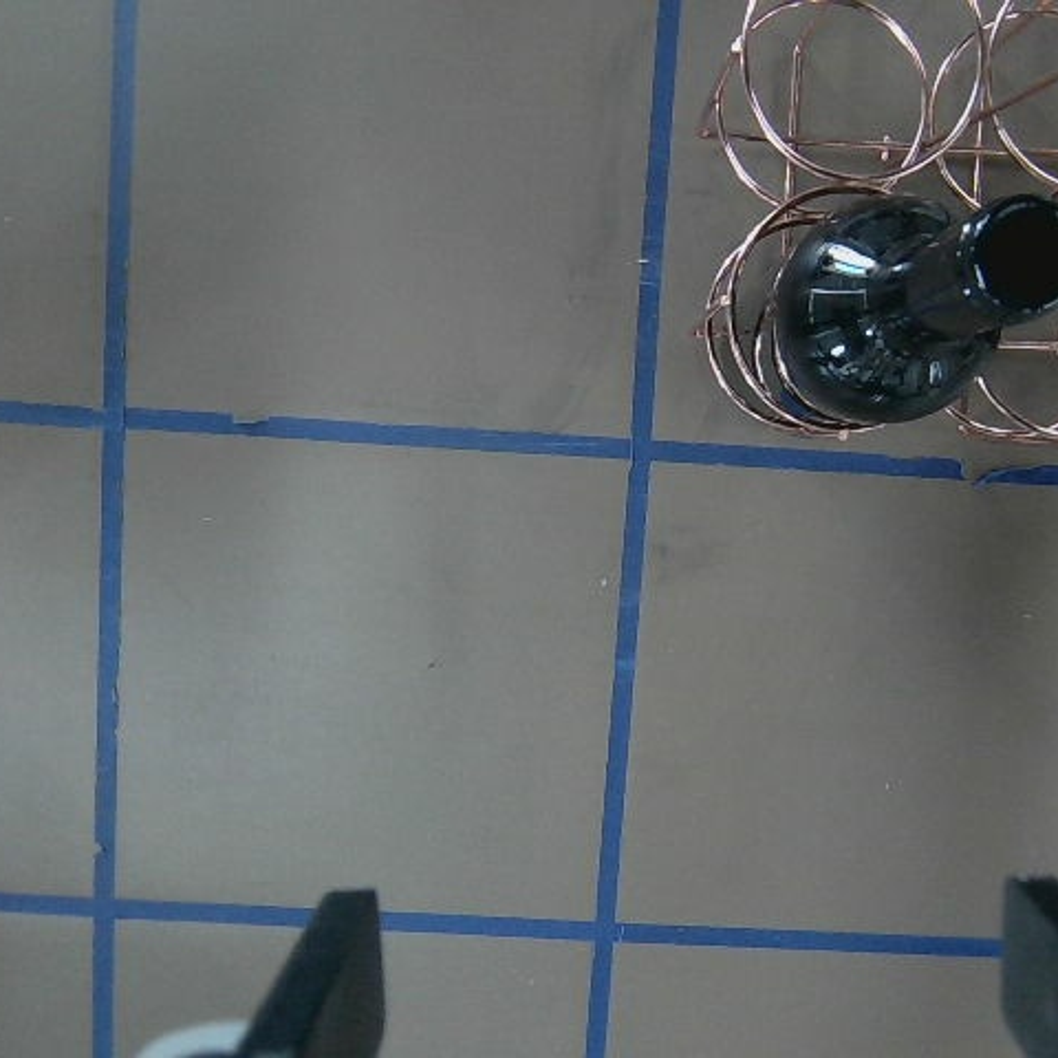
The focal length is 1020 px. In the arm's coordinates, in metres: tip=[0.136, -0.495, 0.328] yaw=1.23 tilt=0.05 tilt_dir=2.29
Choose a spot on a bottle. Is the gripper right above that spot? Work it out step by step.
Bottle: pixel (895, 298)
Going straight down, the gripper lands at: (620, 615)
Gap right in the image ≈ 0.071 m
Gap up in the image ≈ 0.115 m
Image right, in the arm's axes = (cos(yaw), sin(yaw)) = (cos(1.23), sin(1.23)) = (0.334, 0.942)
Image up, in the arm's axes = (-sin(yaw), cos(yaw)) = (-0.942, 0.334)
Move = gap right × image right + gap up × image up = 0.071 × (0.334, 0.942) + 0.115 × (-0.942, 0.334) = (-0.085, 0.105) m
New position = tip + move = (0.136, -0.495) + (-0.085, 0.105) = (0.051, -0.390) m
Length of the move = √((-0.085)² + 0.105²) = 0.135 m
Lined up (within 0.02 m)? 0.135 ≥ 0.02, so no
